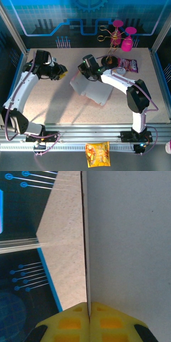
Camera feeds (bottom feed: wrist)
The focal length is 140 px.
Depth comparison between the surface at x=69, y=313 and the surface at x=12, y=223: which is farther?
surface at x=12, y=223

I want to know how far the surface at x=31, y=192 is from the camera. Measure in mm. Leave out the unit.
437

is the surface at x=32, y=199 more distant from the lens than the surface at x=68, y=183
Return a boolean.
true

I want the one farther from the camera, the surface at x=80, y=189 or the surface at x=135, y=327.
surface at x=80, y=189

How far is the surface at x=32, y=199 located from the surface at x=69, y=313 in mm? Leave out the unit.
477

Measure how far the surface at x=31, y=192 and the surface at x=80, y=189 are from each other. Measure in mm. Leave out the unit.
190

